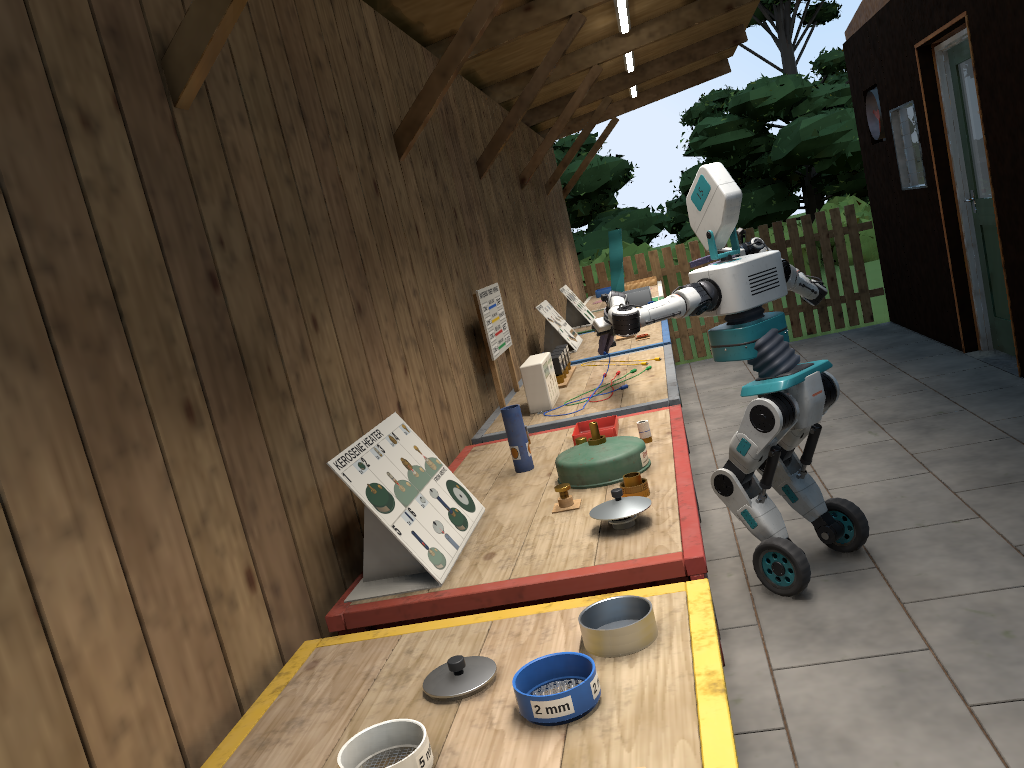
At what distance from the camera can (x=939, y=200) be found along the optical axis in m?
5.74

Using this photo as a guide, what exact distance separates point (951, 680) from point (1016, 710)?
201 mm

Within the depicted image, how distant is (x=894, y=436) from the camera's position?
14.630 ft

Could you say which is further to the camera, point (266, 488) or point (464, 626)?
point (266, 488)

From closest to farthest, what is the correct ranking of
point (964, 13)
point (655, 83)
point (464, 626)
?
point (464, 626)
point (964, 13)
point (655, 83)

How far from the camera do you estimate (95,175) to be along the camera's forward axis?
1206 millimetres

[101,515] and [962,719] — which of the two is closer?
[101,515]

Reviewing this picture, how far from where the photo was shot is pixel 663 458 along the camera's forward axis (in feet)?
6.67

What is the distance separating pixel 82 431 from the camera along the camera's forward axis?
1.08 meters

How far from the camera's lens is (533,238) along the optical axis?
5.41 m

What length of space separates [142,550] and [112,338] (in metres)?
0.29

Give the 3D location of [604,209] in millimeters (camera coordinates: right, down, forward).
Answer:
(1655, -3123, 15380)

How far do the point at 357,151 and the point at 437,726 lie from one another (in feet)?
5.58

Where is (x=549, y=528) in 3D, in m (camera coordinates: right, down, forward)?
(0.075, 0.291, 1.728)

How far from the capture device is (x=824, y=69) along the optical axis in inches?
640.81

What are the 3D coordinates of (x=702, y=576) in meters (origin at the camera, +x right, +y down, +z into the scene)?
(0.314, 0.317, 1.416)

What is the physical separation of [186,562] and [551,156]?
6.81 meters

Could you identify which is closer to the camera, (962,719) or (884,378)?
(962,719)

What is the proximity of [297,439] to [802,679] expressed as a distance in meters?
1.67

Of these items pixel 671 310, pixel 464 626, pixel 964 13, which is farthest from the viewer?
pixel 964 13

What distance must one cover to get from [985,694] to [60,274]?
2.31 meters

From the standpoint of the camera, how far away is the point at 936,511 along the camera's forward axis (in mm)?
3403

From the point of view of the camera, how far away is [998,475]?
361.6 centimetres
